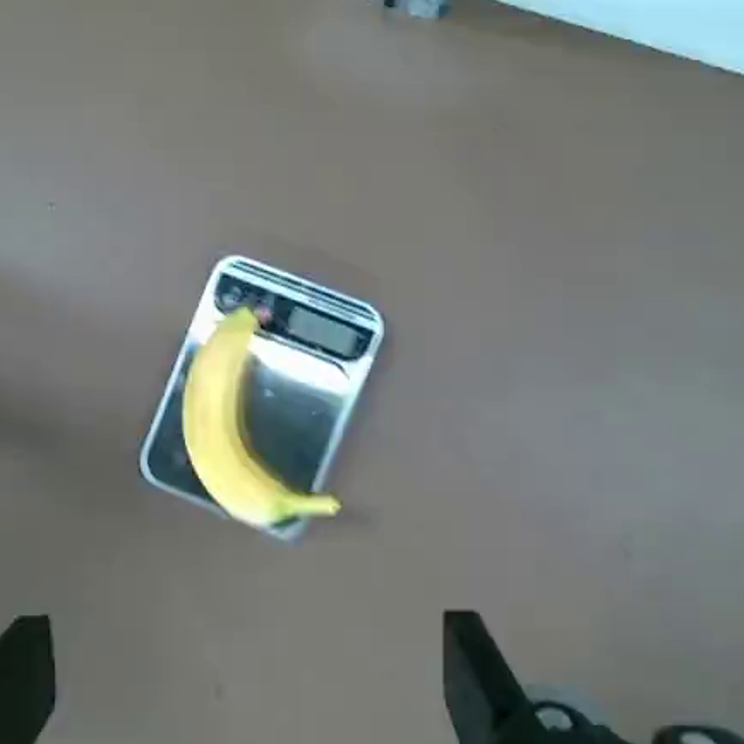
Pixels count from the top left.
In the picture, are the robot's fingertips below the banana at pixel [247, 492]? Yes.
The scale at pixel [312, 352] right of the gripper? Yes
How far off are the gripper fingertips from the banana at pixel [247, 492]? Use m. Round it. The fingertips are 0.35 metres from the banana at pixel [247, 492].
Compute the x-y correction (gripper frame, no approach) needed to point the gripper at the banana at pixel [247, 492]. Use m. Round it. The in-plane displacement from the gripper axis to the banana at pixel [247, 492] amounts to 0.03 metres left and 0.07 metres down.
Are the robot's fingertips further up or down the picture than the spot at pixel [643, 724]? The robot's fingertips are further up in the picture.
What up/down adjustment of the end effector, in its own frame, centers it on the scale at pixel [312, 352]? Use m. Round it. The TCP, moving up or down in the gripper's frame to center on the scale at pixel [312, 352], needs to go 0.04 metres up.
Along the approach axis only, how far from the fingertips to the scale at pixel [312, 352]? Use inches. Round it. 15 inches more.
